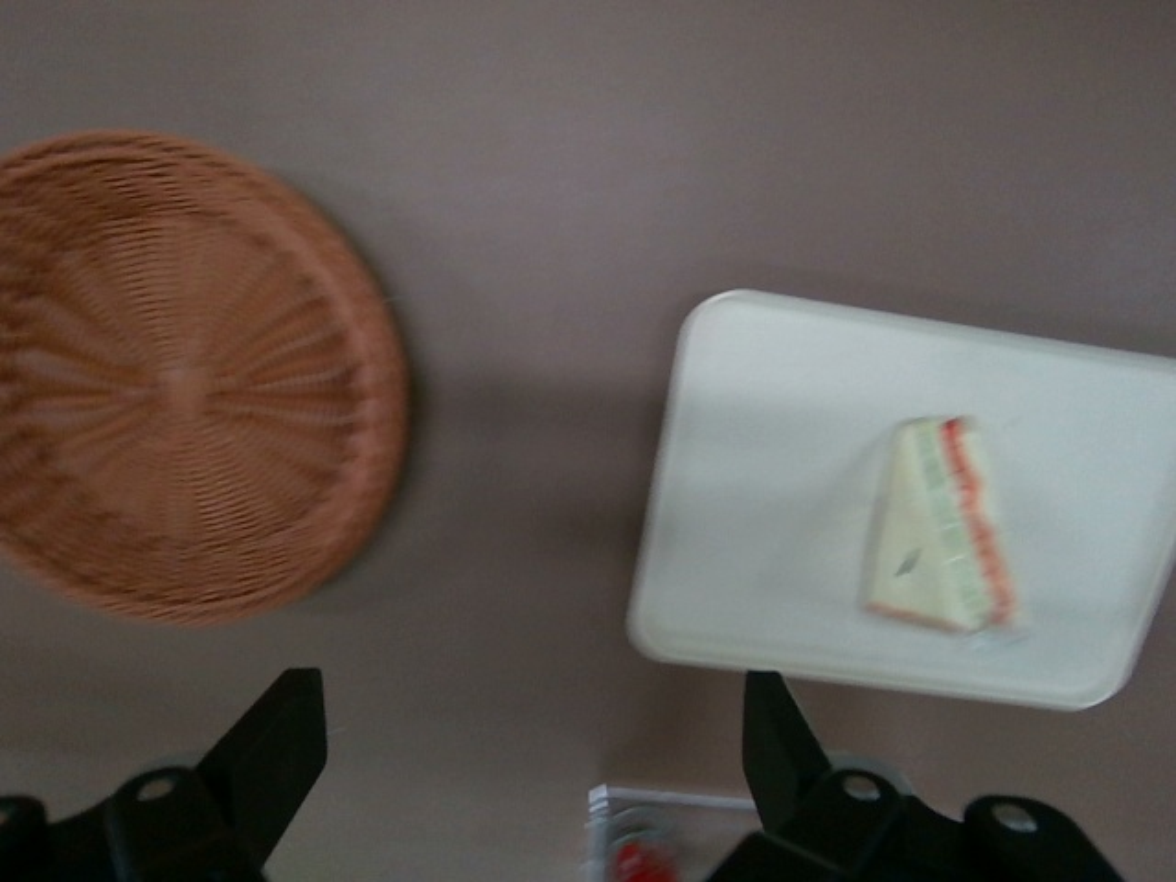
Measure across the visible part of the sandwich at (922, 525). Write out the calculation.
Actual span: about 7.9 cm
Endpoints: (873, 525), (995, 525)
Span in the image = 995 - 873 = 122 px
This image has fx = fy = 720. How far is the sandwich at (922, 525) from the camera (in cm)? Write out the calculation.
Distance from the camera = focal length * actual span / span in the image = 720 * 7.9 / 122 = 46.6 cm
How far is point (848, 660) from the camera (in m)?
0.534
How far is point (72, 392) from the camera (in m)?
0.457
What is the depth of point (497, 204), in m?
0.448
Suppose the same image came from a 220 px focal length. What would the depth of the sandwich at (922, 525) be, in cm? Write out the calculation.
Distance from the camera = focal length * actual span / span in the image = 220 * 7.9 / 122 = 14.2 cm
